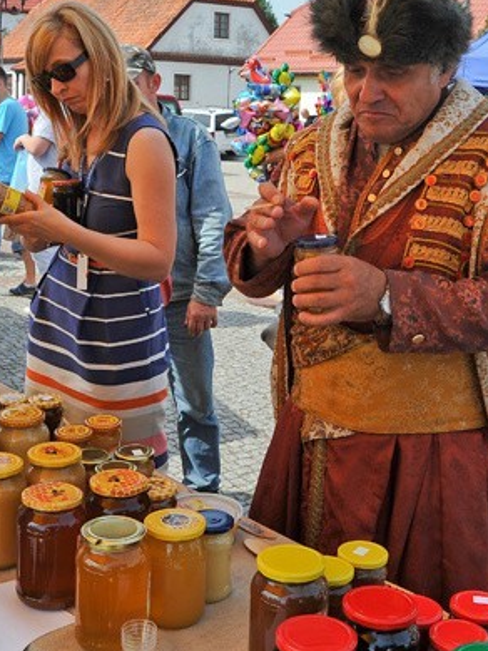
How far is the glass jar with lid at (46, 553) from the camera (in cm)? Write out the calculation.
Endpoints: (56, 480), (39, 610)
Real size ≈ 22.6 cm
Size in the image = √((56 − 39)² + (610 − 480)²) = 131 px
Focal length ≈ 870 px
Distance = focal length × real size / size in the image = 870 × 22.6 / 131 = 150.1 cm
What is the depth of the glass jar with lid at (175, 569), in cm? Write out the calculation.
Endpoints: (174, 507), (176, 629)
Real size ≈ 20.4 cm
Size in the image = √((176 − 174)² + (629 − 507)²) = 122 px
Distance = focal length × real size / size in the image = 870 × 20.4 / 122 = 145.5 cm
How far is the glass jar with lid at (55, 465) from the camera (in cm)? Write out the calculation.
Endpoints: (25, 467), (84, 467)
Real size ≈ 11.2 cm
Size in the image = 84 − 25 = 59 px
Distance = focal length × real size / size in the image = 870 × 11.2 / 59 = 165.2 cm
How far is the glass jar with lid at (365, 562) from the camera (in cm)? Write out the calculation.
Endpoints: (336, 557), (389, 557)
Real size ≈ 8.6 cm
Size in the image = 389 − 336 = 53 px
Distance = focal length × real size / size in the image = 870 × 8.6 / 53 = 141.2 cm
